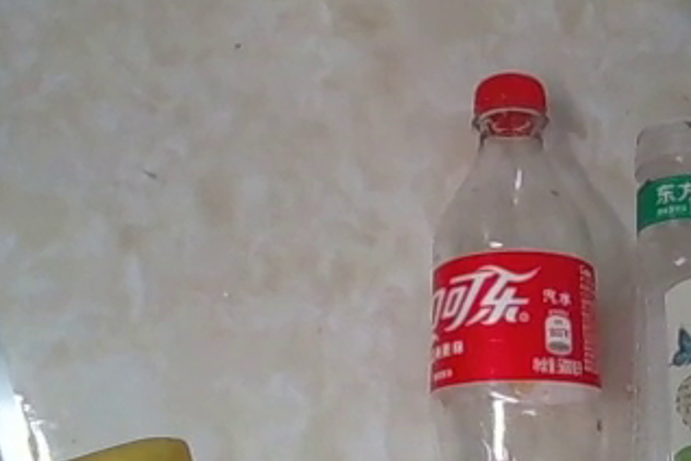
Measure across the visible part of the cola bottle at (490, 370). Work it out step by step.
True span ≈ 5.8 cm
Opposite edges: (431, 370), (596, 370)
Apparent span = 596 − 431 = 165 px
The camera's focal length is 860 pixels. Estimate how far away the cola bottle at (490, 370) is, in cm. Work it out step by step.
Distance from the camera = focal length × true span ÷ apparent span = 860 × 5.8 ÷ 165 = 30.2 cm
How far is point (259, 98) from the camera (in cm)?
39.2
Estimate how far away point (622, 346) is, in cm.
34.4
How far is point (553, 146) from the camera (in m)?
0.39
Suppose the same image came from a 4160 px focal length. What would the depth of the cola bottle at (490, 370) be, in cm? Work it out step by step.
Distance from the camera = focal length × true span ÷ apparent span = 4160 × 5.8 ÷ 165 = 146.2 cm
